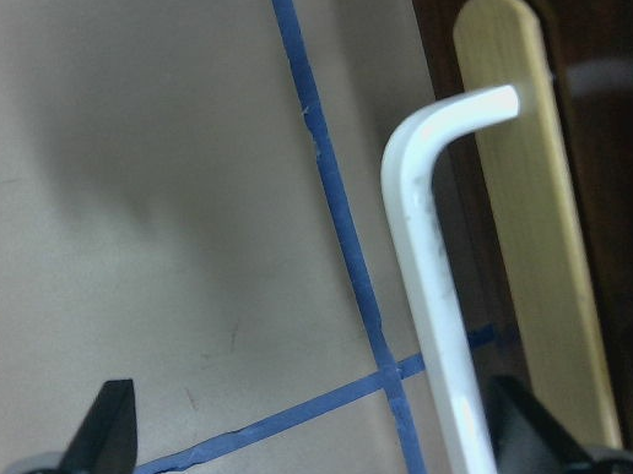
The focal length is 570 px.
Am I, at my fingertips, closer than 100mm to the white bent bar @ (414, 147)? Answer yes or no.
Yes
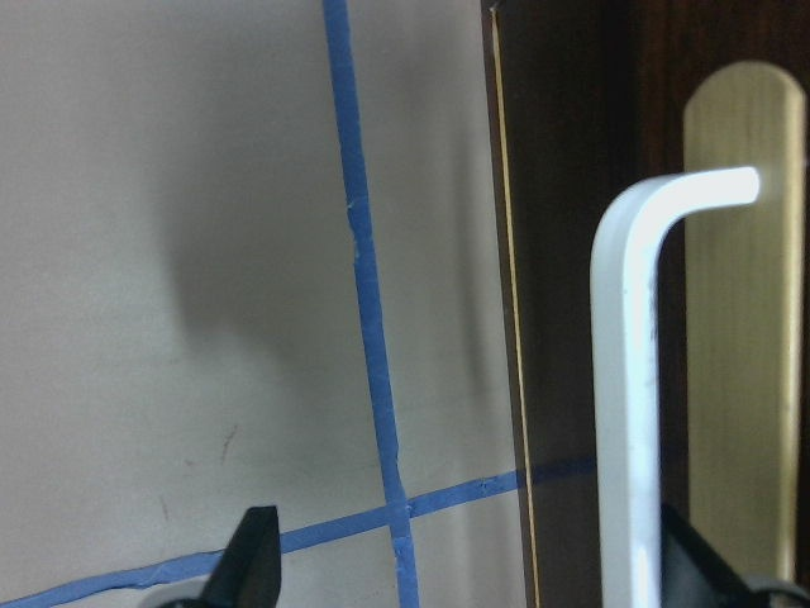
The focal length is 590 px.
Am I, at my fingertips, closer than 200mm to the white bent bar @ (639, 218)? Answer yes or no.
Yes
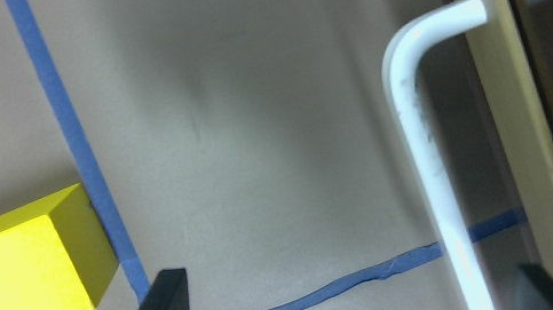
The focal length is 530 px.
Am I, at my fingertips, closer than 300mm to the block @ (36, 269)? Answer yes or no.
Yes
